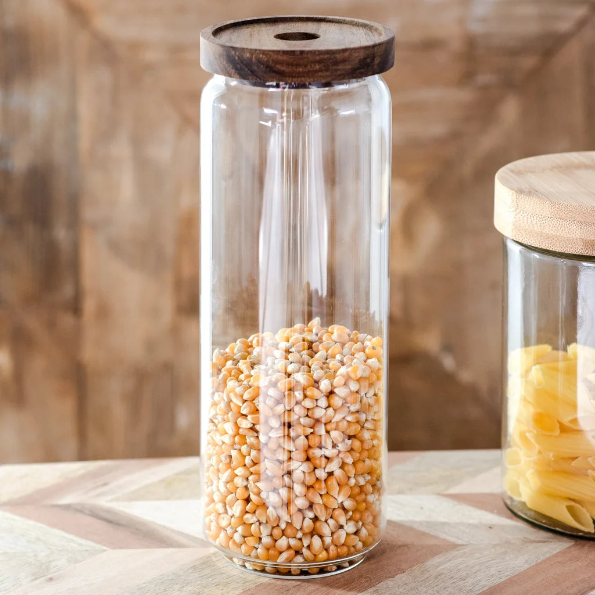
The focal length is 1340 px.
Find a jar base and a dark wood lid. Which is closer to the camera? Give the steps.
Jar base: at (293, 569), depth: about 71.0 cm
Dark wood lid: at (297, 50), depth: about 63.8 cm
Depths: 63.8 < 71.0
Closer to the camera: dark wood lid
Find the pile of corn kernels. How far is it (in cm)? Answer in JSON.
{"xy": [296, 448], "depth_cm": 68.9}
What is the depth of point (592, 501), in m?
0.74
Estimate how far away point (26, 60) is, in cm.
91.8
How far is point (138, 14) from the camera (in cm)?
90.9
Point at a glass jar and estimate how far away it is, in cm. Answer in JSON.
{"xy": [296, 292], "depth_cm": 70.1}
